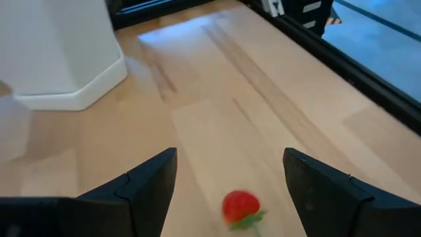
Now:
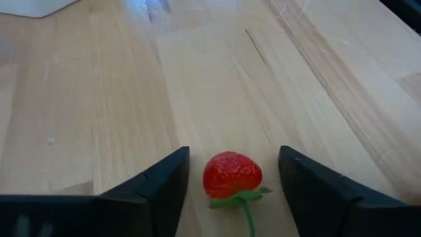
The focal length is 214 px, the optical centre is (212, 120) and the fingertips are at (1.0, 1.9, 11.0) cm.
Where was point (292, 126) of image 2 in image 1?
[275, 163]
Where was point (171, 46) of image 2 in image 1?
[181, 117]
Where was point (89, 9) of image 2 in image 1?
[117, 98]
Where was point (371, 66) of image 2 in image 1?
[320, 109]
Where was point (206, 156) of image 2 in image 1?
[220, 195]
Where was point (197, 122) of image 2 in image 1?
[209, 170]
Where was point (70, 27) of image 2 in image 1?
[105, 114]
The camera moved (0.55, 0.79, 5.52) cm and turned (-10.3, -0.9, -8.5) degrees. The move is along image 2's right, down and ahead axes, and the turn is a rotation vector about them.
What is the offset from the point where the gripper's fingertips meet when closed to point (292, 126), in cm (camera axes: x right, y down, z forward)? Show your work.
Match in image 1: (275, 163)
Lens distortion: small
With the camera's turn undone = (275, 163) rotated by (10.3, 0.9, 8.5) degrees = (273, 133)
Parallax in x = 273 − 292 = -19 px
Pixels from centre = 273 − 212 = 61 px
Depth = (focal length × move right − pixels from centre × move ahead) ÷ parallax = (214 × 0.55 − 61 × 5.52) ÷ (-19) = (117.7 − 336.72) ÷ (-19) = -219.02 ÷ (-19) = 11.5 cm
Right of the camera = (x − centre x) × depth ÷ focal length = (292 − 212) × 11.5 ÷ 214 = 4.3 cm
Down from the camera = (y − centre y) × depth ÷ focal length = (126 − 120) × 11.5 ÷ 214 = 0.3 cm
Offset = (right, down, depth) − fingertips = (4.3, 0.3, 11.5) − (1.0, 1.9, 11.0) = (3.3, -1.6, 0.5) cm
Between the fingers? maybe
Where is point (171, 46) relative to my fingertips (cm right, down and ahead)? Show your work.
Match in image 1: (181, 117)
Lens distortion: small
With the camera's turn undone = (181, 117) rotated by (10.3, 0.9, 8.5) degrees = (188, 74)
Parallax in y = 74 − 46 = 28 px
Pixels from centre = 74 − 120 = -46 px
Depth = (focal length × move down − pixels from centre × move ahead) ÷ parallax = (214 × 0.79 − (-46) × 5.52) ÷ 28 = (169.06 − (-253.92)) ÷ 28 = 422.98 ÷ 28 = 15.1 cm
Right of the camera = (x − centre x) × depth ÷ focal length = (171 − 212) × 15.1 ÷ 214 = -2.9 cm
Down from the camera = (y − centre y) × depth ÷ focal length = (46 − 120) × 15.1 ÷ 214 = -5.2 cm
Offset = (right, down, depth) − fingertips = (-2.9, -5.2, 15.1) − (1.0, 1.9, 11.0) = (-3.9, -7.1, 4.1) cm
Between the fingers? no
